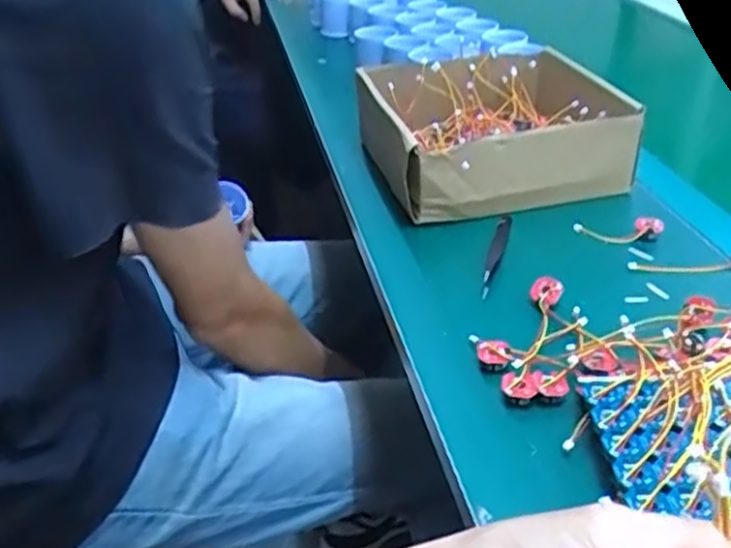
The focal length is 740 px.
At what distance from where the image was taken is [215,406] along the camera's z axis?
0.634 m

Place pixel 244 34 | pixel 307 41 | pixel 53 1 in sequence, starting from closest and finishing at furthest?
pixel 53 1, pixel 307 41, pixel 244 34

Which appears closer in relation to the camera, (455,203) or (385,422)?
(455,203)

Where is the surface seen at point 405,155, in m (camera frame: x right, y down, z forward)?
(0.029, -0.086, 0.532)

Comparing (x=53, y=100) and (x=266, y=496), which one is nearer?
(x=53, y=100)

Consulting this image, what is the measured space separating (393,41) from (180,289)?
0.361m

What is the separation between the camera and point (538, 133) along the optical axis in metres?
0.546

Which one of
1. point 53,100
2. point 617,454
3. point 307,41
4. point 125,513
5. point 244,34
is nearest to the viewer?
point 617,454

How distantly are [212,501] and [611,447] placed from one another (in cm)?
37.5

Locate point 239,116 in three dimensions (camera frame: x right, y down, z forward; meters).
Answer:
(-0.217, -0.271, 1.269)

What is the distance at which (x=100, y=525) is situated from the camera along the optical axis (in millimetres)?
604

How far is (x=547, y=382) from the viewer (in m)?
0.409

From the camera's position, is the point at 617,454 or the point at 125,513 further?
the point at 125,513

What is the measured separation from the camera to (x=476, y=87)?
679 mm

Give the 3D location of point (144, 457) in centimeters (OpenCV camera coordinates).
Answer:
(-17.6, 14.6, 58.5)

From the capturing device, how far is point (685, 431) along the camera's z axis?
1.162 ft

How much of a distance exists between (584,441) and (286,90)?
1034mm

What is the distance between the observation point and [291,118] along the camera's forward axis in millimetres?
1394

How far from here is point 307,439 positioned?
64.9cm

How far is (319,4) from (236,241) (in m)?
0.491

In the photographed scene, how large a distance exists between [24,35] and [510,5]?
5.229 feet

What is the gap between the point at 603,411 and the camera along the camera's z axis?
1.219 ft

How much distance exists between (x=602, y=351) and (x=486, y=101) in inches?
13.31
